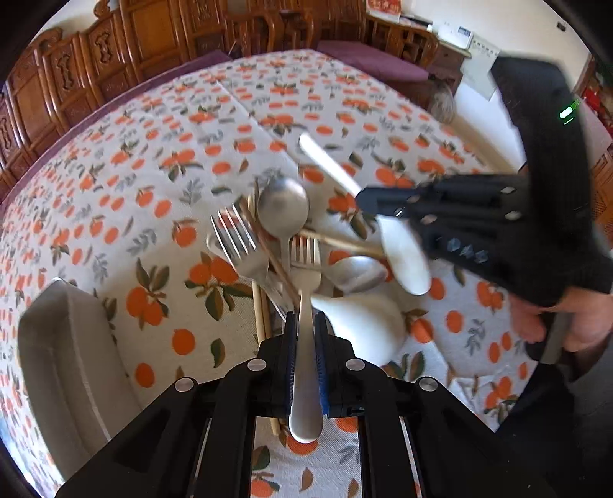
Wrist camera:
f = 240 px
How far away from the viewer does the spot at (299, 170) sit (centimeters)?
about 23.3 cm
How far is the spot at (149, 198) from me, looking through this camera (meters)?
about 0.210 m
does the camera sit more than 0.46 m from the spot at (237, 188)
no
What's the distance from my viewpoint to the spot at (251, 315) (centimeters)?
about 17.0 cm
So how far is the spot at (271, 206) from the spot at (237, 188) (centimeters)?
about 5.4 cm
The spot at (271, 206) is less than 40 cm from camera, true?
yes
